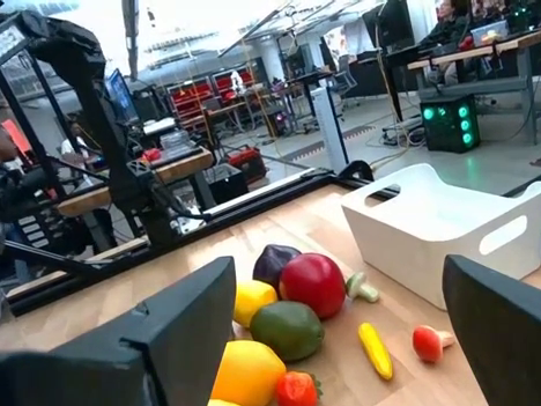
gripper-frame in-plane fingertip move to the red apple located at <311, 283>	Left: 0.4 cm, down: 14.6 cm.
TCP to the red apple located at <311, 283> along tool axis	23.0 cm.
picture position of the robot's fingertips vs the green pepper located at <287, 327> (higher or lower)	Higher.
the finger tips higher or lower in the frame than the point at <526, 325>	Higher.
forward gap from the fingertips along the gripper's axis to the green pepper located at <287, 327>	18.0 cm.
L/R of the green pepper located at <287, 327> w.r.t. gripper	Left.
